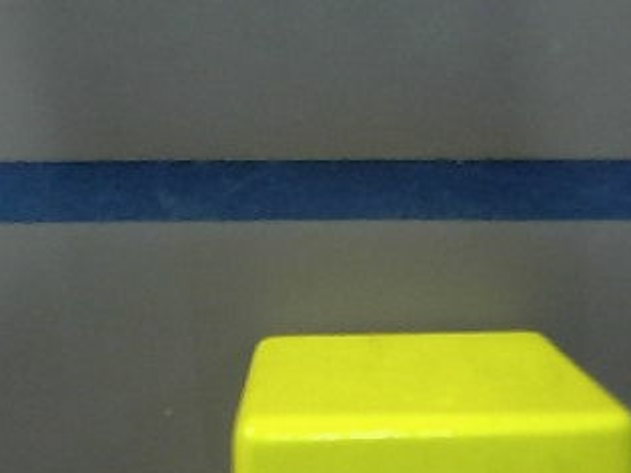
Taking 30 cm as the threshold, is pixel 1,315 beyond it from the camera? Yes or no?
No
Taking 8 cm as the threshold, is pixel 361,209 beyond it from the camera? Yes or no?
Yes
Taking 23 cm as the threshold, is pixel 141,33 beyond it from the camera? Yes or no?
No
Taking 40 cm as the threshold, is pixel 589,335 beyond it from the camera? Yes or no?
No
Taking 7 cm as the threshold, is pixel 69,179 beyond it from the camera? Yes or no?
Yes
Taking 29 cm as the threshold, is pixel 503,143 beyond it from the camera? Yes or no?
No
